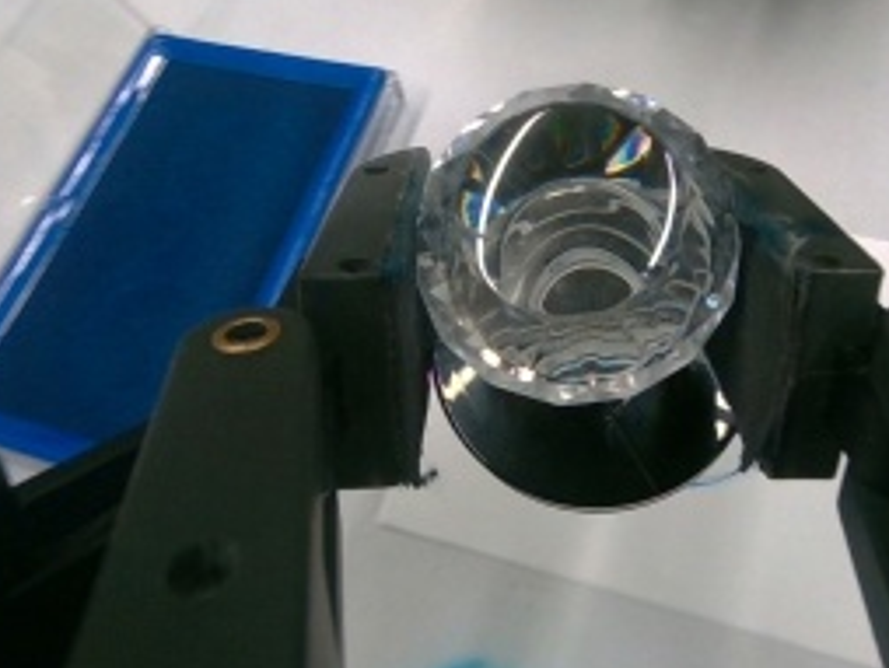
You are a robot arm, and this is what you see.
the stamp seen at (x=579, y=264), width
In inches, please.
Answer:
around 1.5in
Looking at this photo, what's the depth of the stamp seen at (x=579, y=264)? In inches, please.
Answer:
around 4.0in
